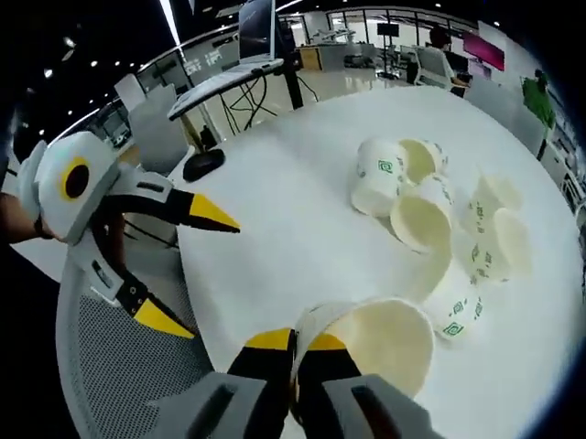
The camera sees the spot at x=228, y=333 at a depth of 0.186 m.
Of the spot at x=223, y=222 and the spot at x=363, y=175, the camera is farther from the spot at x=363, y=175.
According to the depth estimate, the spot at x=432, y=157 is 0.179 m from the camera.
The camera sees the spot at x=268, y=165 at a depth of 0.319 m.
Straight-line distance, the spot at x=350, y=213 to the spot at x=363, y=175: 0.055 m.
